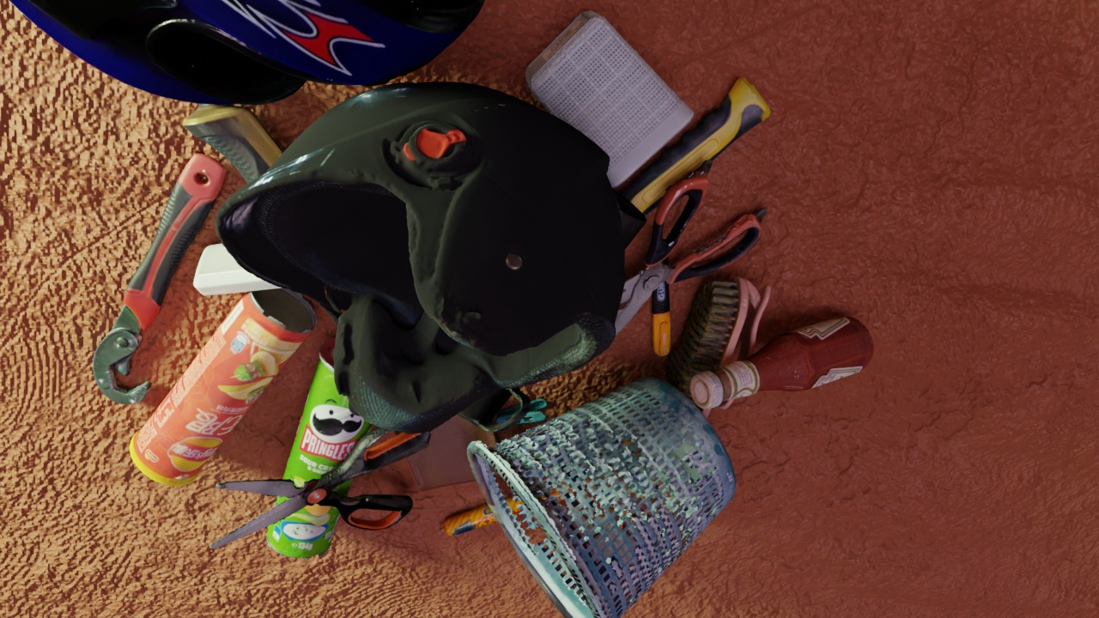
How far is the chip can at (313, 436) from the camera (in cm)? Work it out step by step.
Edges: (333, 343), (272, 549)
Actual size across the line of sight ≈ 21.6 cm
Size in pixels = √((333 - 272)² + (549 - 343)²) = 215 px
Focal length ≈ 790 px
Depth = focal length × actual size / size in pixels = 790 × 21.6 / 215 = 79.4 cm
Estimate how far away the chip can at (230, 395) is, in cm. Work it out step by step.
Edges: (293, 293), (148, 478)
Actual size across the line of sight ≈ 22.2 cm
Size in pixels = √((293 - 148)² + (478 - 293)²) = 235 px
Depth = focal length × actual size / size in pixels = 790 × 22.2 / 235 = 74.6 cm
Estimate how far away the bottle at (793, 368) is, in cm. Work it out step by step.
Edges: (690, 396), (871, 336)
Actual size across the line of sight ≈ 18.6 cm
Size in pixels = √((871 - 690)² + (396 - 336)²) = 191 px
Depth = focal length × actual size / size in pixels = 790 × 18.6 / 191 = 76.9 cm
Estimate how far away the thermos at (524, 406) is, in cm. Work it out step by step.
Edges: (645, 216), (490, 432)
Actual size across the line of sight ≈ 23.8 cm
Size in pixels = √((645 - 490)² + (432 - 216)²) = 266 px
Depth = focal length × actual size / size in pixels = 790 × 23.8 / 266 = 70.7 cm
